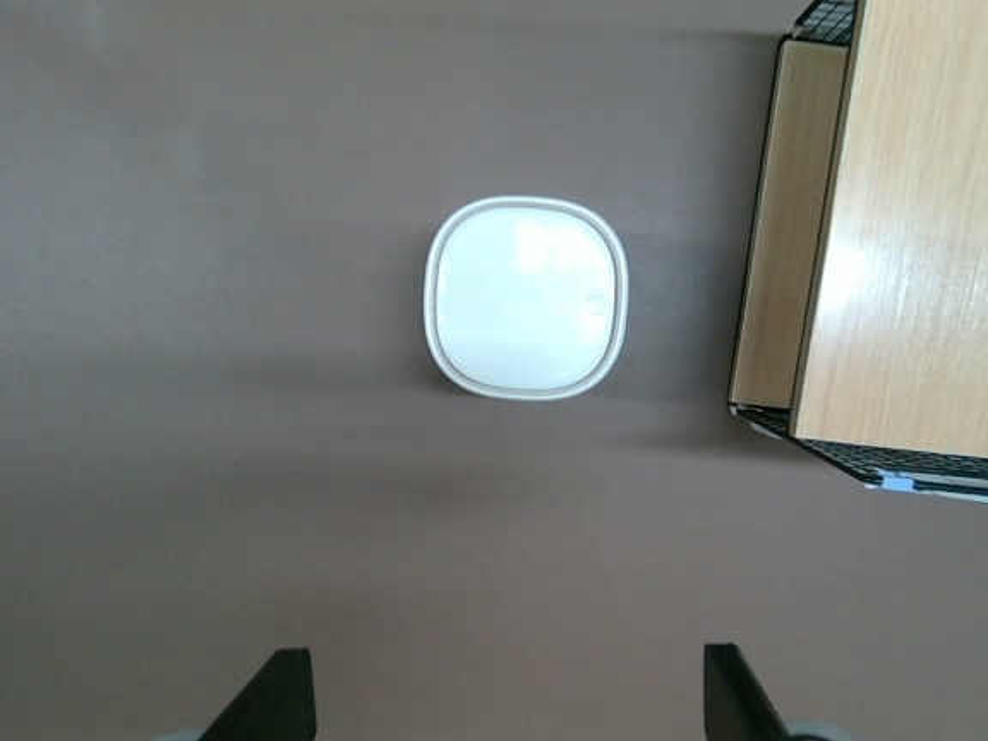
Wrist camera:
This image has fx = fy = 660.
Side of the crate at (935, 225) with respect to the end effector: left or right?
Answer: right
Project the fingertip-to-crate at (935, 225) vector onto the approach axis: how long is it (m)? Number only.
Answer: 0.262
